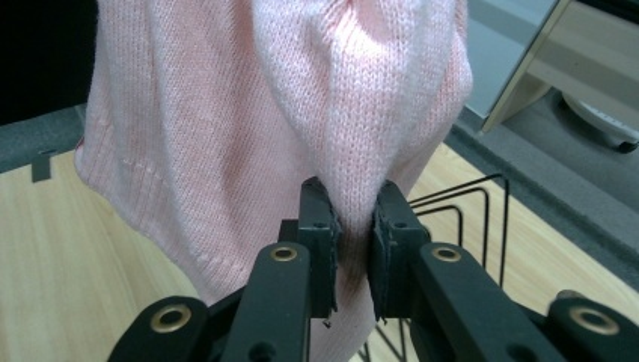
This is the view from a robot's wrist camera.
In this photo, of the surface at (45, 303) and the surface at (258, 263), the more distant one is the surface at (45, 303).
In this photo, of the surface at (424, 340) and the surface at (431, 121), the more distant one is the surface at (431, 121).
The actual distance between the surface at (431, 121) and the surface at (424, 340) is close to 6 cm.
The estimated depth of the surface at (330, 49) from the camera is 8 cm.
